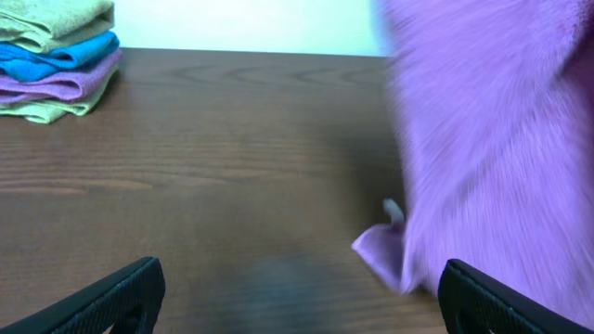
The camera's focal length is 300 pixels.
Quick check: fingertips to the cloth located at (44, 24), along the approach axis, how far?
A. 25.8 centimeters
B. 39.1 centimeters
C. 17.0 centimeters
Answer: A
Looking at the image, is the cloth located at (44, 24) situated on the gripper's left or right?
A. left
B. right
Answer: A
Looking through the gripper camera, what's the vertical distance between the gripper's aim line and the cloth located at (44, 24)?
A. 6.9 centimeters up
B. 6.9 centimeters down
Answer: A
